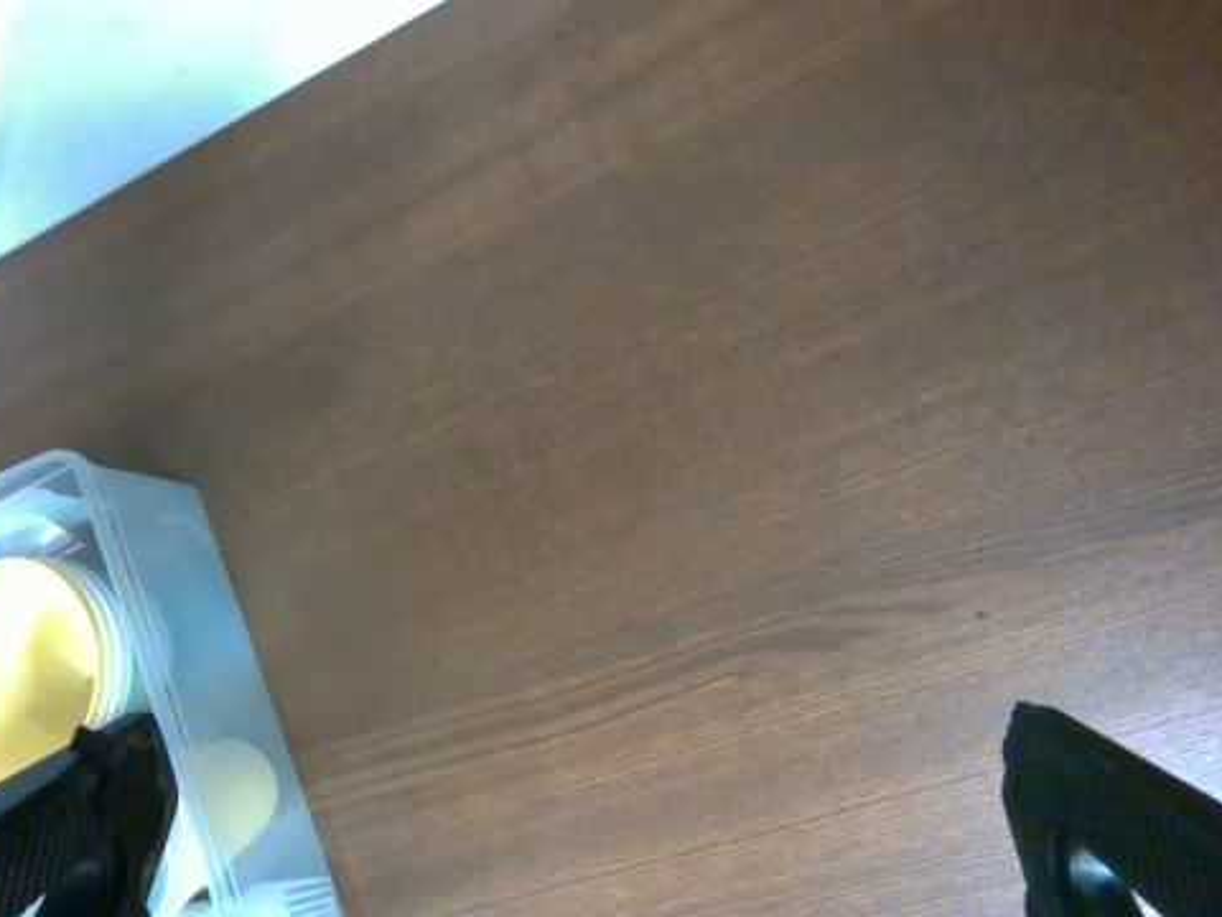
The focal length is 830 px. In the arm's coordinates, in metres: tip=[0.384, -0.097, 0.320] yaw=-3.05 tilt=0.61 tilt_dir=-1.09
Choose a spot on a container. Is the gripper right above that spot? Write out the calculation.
Container: pixel (136, 548)
Where the gripper would land: (740, 607)
Gap right in the image ≈ -0.300 m
Gap up in the image ≈ 0.028 m
Image right, in the arm's axes = (cos(yaw), sin(yaw)) = (cos(-3.05), sin(-3.05)) = (-0.996, -0.091)
Image up, in the arm's axes = (-sin(yaw), cos(yaw)) = (0.091, -0.996)
Move = gap right × image right + gap up × image up = -0.300 × (-0.996, -0.091) + 0.028 × (0.091, -0.996) = (0.301, -0.001) m
Goal = tip + move = (0.384, -0.097) + (0.301, -0.001) = (0.685, -0.098) m
Distance to move = √(0.301² + (-0.001)²) = 0.301 m
Lined up (within 0.02 m)? 0.301 ≥ 0.02, so no
